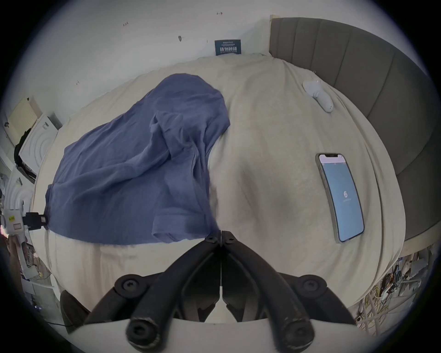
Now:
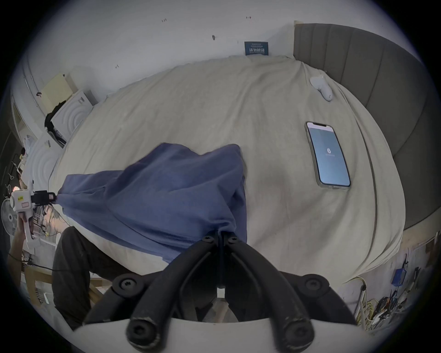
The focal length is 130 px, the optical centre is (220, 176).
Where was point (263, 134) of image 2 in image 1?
[273, 187]
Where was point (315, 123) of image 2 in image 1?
[326, 155]
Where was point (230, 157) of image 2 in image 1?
hidden
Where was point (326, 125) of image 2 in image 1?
[337, 154]
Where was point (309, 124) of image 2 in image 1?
[321, 157]
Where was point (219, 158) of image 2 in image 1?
hidden
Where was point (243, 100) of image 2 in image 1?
[232, 125]
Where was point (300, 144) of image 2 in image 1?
[317, 194]
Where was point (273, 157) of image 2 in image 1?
[292, 225]
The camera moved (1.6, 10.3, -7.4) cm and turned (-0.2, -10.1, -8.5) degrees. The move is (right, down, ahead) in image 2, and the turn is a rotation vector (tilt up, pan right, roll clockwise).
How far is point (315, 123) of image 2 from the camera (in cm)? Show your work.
Same point in image 1: (326, 155)
Lens distortion: too large to triangulate
Estimated depth ≈ 21.3 cm
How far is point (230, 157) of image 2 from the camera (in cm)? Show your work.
Same point in image 1: hidden, so can't triangulate
Estimated depth ≈ 19.1 cm
